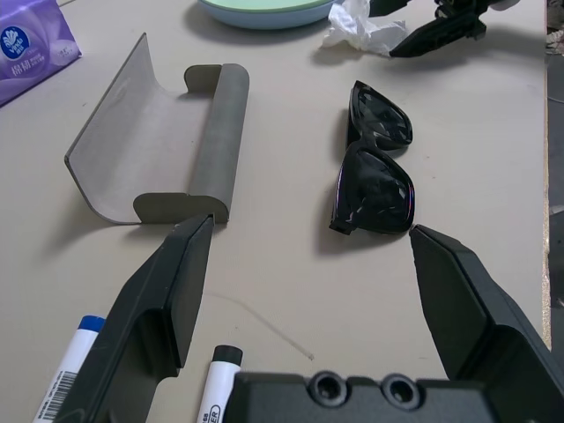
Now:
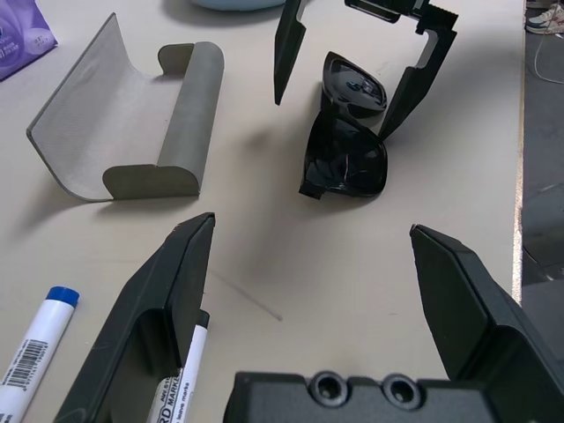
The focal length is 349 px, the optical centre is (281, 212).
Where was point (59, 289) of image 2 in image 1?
[91, 318]
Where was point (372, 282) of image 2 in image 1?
[401, 323]
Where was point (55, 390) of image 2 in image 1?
out of view
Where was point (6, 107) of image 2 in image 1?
[31, 120]
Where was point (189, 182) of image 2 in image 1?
[218, 210]
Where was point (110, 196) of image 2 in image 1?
[138, 220]
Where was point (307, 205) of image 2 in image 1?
[337, 241]
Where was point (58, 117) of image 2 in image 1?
[92, 141]
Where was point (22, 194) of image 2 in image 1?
[48, 212]
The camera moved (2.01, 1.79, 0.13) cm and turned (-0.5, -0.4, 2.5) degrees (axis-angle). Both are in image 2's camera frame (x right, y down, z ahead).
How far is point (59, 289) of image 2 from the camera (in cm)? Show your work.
Match in image 1: (91, 318)
Lens distortion: small
Corrected for the turn = (91, 318) rotated by (0.5, 0.4, -2.5) degrees = (99, 322)
Parallax in x = 99 - 59 = 40 px
Pixels from centre = 99 - 281 = -182 px
Depth = (focal length · move right - pixels from centre · move ahead) / parallax = (349 · 2.01 - (-182) · 0.13) / 40 = (701.49 - (-23.66)) / 40 = 725.15 / 40 = 18.1 cm
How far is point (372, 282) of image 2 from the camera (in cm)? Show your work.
Match in image 1: (401, 323)
Lens distortion: small
Corrected for the turn = (401, 323) rotated by (0.5, 0.4, -2.5) degrees = (408, 315)
Parallax in x = 408 - 372 = 36 px
Pixels from centre = 408 - 281 = 127 px
Depth = (focal length · move right - pixels from centre · move ahead) / parallax = (349 · 2.01 - 127 · 0.13) / 36 = (701.49 - 16.51) / 36 = 684.98 / 36 = 19.0 cm
